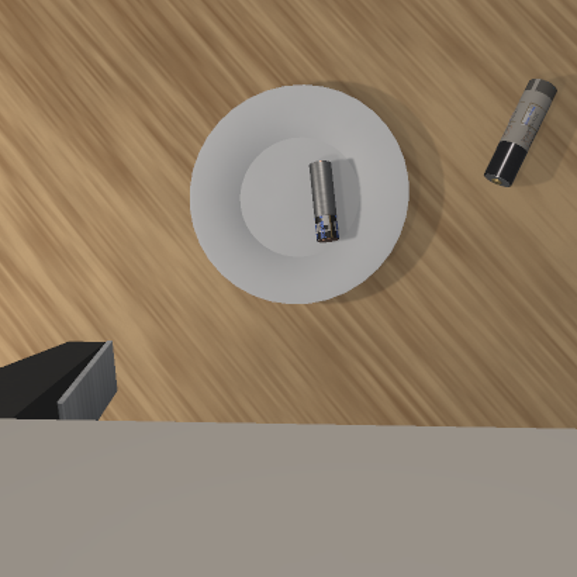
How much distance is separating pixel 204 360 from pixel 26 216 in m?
0.16

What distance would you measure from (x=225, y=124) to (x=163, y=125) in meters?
0.05

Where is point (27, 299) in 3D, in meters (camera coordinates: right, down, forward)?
(-0.180, 0.007, 0.446)

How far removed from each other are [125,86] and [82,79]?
3.3 cm

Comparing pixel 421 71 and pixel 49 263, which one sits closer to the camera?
pixel 421 71

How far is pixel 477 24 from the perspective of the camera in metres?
0.41

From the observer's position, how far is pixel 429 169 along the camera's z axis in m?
0.41

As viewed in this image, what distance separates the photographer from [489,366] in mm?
393

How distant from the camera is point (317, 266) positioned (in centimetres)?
40.6

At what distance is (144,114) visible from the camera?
442 mm

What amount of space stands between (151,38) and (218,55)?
1.98 inches

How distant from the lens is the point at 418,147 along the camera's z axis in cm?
41.0

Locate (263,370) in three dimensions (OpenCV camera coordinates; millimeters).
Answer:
(-16, 54, 416)

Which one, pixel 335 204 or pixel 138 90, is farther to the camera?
pixel 138 90

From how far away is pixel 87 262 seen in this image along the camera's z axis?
0.44 m

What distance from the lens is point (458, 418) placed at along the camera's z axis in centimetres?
39.3
